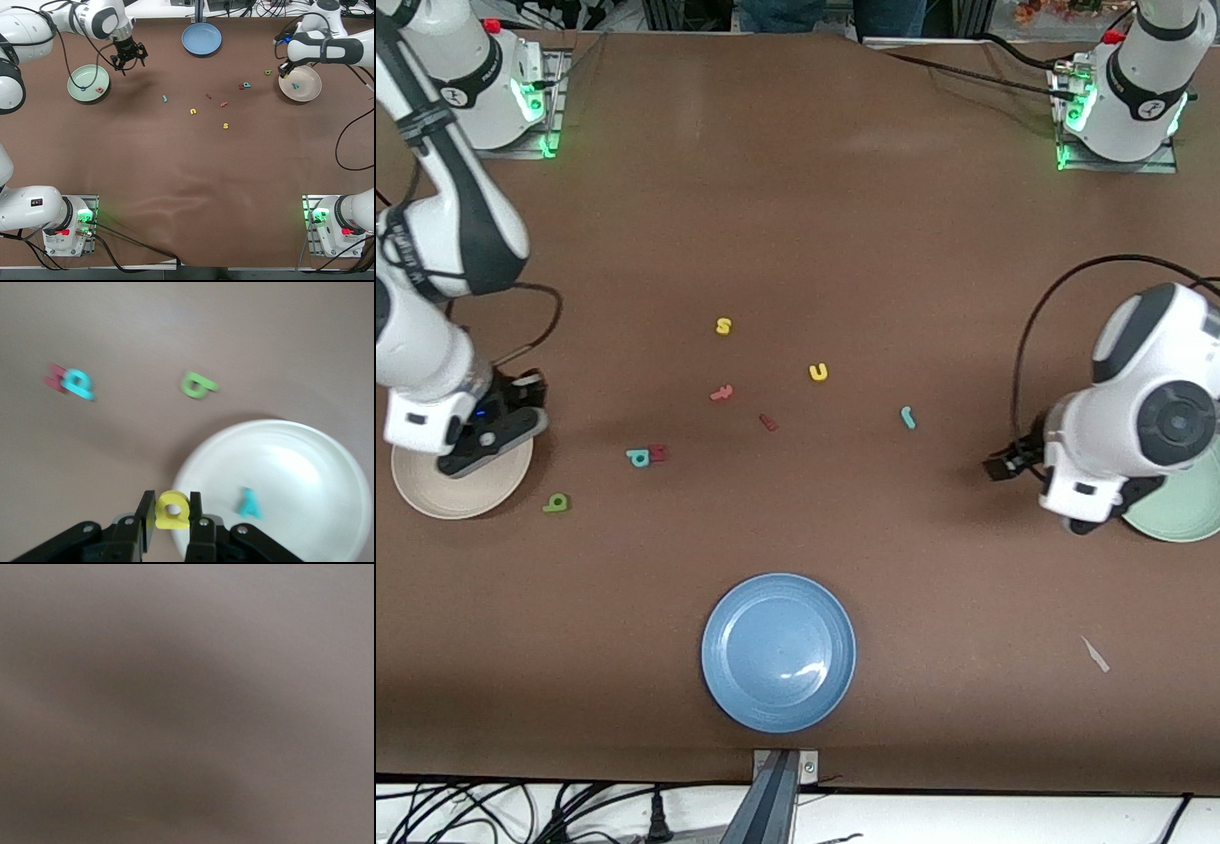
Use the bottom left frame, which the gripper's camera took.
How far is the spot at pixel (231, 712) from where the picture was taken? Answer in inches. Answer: 9.9 inches
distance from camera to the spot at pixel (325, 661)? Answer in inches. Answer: 9.7 inches
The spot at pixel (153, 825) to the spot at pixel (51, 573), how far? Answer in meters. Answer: 0.138 meters
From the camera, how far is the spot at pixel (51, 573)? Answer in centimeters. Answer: 22.9 centimeters
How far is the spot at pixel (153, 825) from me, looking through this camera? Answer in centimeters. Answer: 26.6 centimeters
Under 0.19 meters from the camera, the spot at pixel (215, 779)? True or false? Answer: false
